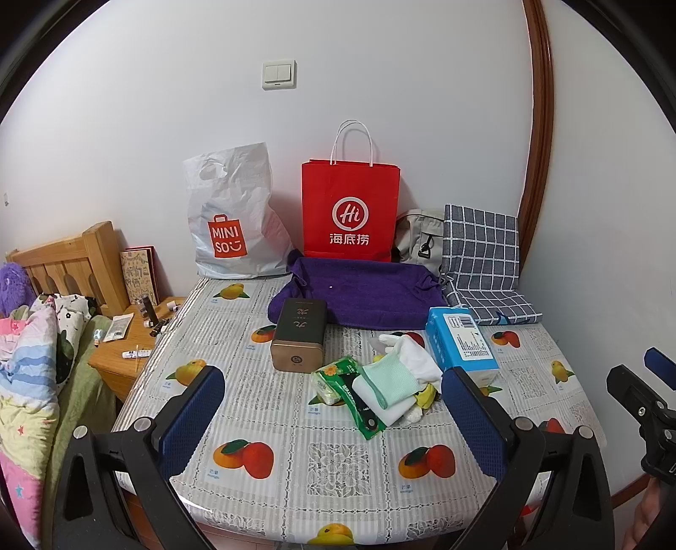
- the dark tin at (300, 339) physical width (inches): 3.0
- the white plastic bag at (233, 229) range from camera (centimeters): 51.7
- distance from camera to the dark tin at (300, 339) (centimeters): 38.6
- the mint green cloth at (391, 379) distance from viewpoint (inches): 12.8
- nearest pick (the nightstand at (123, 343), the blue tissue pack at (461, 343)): blue tissue pack
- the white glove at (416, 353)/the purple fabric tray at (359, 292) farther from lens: purple fabric tray
